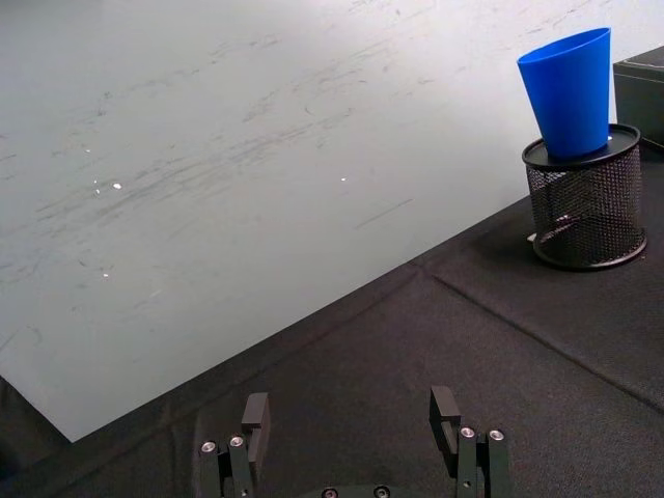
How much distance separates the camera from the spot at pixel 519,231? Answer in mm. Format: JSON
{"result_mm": 439}
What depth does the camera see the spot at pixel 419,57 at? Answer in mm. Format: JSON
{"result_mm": 677}
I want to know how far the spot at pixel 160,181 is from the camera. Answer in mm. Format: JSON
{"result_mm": 622}
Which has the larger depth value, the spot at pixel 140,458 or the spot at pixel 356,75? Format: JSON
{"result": "spot at pixel 356,75"}
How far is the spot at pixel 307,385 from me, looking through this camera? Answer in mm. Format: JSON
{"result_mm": 356}
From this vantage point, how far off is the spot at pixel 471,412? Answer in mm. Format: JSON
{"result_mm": 272}
